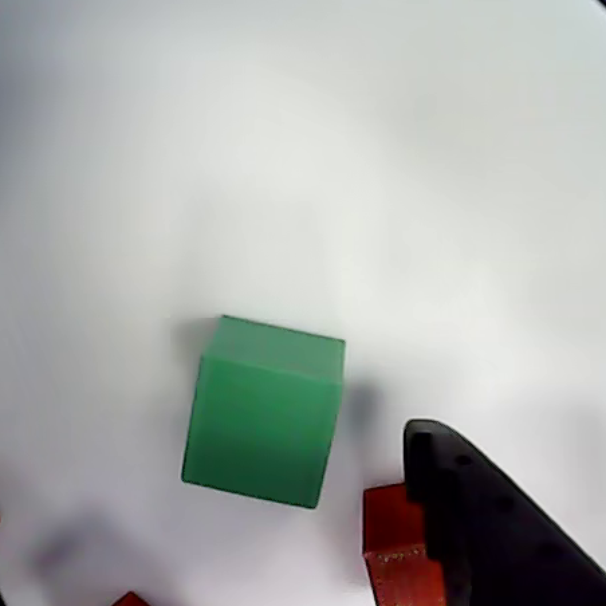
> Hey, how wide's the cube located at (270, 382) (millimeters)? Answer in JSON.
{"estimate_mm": 20}
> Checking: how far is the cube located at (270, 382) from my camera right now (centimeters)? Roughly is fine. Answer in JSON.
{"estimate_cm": 10}
